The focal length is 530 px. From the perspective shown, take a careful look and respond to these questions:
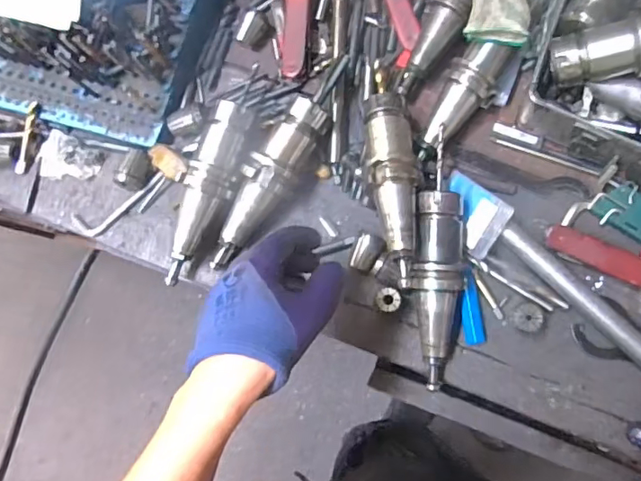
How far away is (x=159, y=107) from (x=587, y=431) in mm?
558

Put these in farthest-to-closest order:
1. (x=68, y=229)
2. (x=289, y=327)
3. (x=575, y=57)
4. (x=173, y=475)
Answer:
(x=68, y=229) > (x=575, y=57) > (x=289, y=327) > (x=173, y=475)

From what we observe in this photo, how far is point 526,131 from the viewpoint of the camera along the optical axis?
54.7cm

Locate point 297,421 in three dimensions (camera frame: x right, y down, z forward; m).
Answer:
(-0.049, 0.434, 1.303)

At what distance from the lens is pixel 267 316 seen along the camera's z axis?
15.39 inches

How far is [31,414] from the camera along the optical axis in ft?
4.60

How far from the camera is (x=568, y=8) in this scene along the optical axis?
1.612 ft

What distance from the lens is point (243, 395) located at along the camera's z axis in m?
0.37

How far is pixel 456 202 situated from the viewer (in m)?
0.51

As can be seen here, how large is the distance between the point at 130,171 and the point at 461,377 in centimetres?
41.2

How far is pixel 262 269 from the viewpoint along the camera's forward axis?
406mm

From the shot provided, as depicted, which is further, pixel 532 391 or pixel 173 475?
pixel 532 391

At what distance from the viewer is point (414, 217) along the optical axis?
20.18 inches

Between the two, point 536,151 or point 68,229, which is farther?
point 68,229

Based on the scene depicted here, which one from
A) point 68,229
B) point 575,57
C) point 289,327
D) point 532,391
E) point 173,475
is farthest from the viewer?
point 68,229

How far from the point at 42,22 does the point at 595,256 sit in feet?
1.95

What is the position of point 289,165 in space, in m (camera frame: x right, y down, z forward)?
(-0.030, -0.077, 0.553)

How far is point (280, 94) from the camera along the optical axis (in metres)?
0.60

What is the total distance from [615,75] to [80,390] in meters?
1.39

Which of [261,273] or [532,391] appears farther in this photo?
[532,391]

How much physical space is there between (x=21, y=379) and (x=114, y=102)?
1074 millimetres

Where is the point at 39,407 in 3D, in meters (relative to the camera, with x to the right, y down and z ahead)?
(-0.673, 0.406, 1.408)

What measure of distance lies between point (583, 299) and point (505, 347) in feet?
0.30
